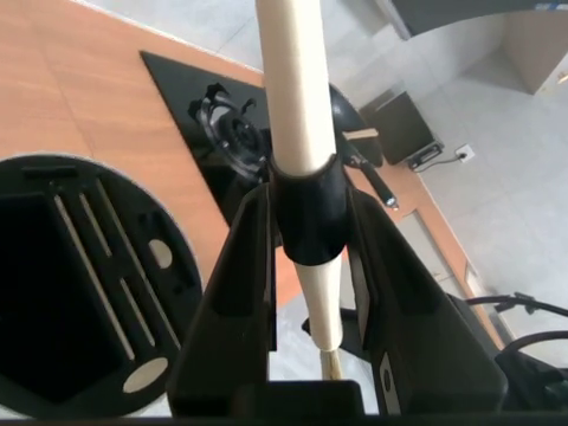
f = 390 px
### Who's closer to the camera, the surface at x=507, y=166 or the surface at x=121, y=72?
surface at x=121, y=72

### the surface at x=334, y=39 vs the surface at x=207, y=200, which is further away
surface at x=334, y=39

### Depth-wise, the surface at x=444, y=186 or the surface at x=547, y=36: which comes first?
surface at x=547, y=36

